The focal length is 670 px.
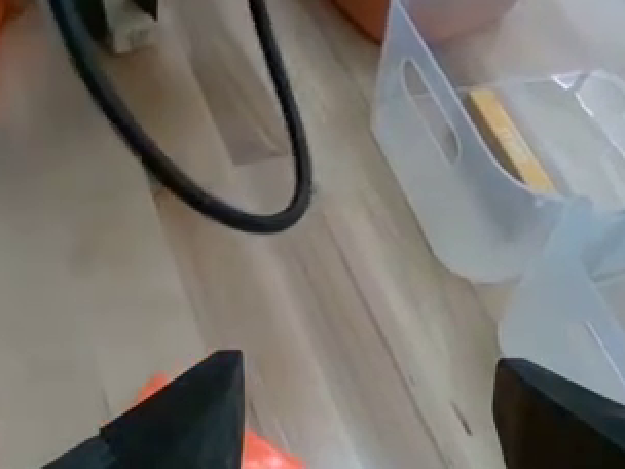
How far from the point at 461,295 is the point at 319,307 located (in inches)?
2.76

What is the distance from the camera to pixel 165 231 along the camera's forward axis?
12.25 inches

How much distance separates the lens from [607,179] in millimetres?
379

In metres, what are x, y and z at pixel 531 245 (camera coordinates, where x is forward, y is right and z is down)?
(0.285, 0.093, 0.005)

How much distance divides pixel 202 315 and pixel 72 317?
5.4cm

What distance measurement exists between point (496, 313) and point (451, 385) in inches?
1.83

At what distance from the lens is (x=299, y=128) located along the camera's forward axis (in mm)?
357

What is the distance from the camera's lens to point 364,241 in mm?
328

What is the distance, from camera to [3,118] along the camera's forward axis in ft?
1.087

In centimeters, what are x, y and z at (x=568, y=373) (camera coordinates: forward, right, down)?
(25.9, 10.0, 5.5)

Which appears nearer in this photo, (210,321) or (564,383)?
(564,383)

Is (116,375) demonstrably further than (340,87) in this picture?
No

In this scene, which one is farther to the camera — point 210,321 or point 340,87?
point 340,87

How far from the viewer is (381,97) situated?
0.350 metres

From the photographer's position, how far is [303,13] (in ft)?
1.360

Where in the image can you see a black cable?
[179, 186]

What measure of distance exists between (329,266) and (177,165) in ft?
0.300

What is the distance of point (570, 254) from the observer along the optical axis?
24.7 cm
